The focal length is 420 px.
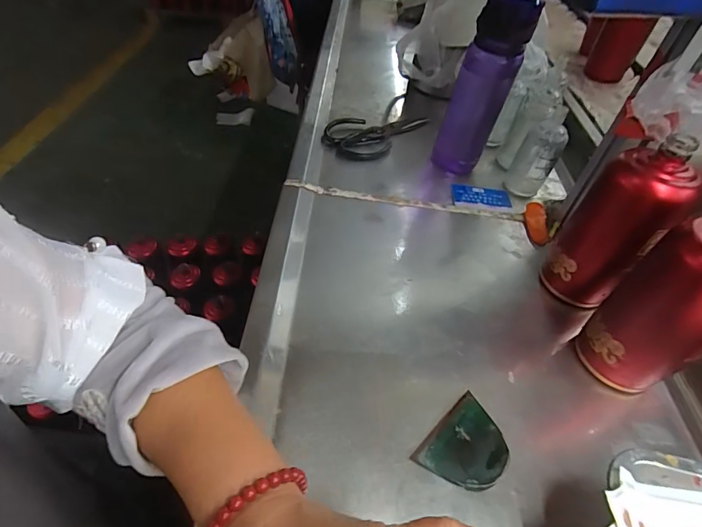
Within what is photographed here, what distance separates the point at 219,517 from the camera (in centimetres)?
20.5

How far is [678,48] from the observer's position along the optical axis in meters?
0.42

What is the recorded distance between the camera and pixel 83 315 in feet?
0.82

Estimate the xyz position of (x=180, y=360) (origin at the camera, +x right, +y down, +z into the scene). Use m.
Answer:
(-0.112, 0.064, 0.264)

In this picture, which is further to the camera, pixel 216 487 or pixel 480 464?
pixel 480 464

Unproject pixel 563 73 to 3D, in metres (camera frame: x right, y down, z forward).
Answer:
(0.353, -0.318, 0.734)

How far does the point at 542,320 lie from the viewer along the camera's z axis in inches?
20.54

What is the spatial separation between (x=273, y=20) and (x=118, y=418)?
4.357ft

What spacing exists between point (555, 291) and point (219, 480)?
43.9 centimetres

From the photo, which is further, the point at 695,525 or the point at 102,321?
the point at 695,525

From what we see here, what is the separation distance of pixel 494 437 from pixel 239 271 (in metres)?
0.74

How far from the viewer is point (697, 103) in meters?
0.36

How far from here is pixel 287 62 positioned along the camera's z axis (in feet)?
4.34

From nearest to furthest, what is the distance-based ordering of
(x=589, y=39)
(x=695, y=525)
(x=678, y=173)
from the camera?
(x=695, y=525) → (x=678, y=173) → (x=589, y=39)

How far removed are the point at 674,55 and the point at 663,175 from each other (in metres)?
0.12

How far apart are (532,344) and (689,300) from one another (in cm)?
19.2

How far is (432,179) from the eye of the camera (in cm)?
63.6

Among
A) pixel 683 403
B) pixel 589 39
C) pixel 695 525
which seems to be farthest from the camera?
pixel 589 39

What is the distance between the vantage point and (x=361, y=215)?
1.821 ft

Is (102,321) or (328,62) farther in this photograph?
(328,62)

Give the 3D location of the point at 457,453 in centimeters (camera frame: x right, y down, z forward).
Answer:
(8.6, 15.5, 34.2)

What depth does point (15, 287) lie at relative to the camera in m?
0.20

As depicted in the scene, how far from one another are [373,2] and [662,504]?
1.33m
